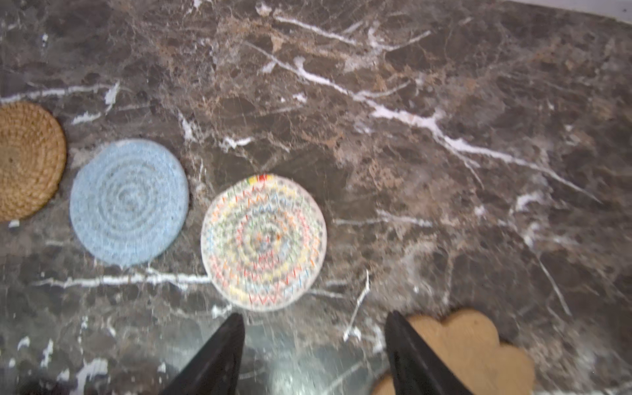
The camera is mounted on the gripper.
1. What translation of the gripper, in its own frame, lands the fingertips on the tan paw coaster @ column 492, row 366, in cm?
right 14, down 9, forward 3
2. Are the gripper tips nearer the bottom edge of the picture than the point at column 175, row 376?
no
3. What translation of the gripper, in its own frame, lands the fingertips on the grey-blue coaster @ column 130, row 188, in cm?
left 16, up 1, forward 12
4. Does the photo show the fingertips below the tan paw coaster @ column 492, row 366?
no
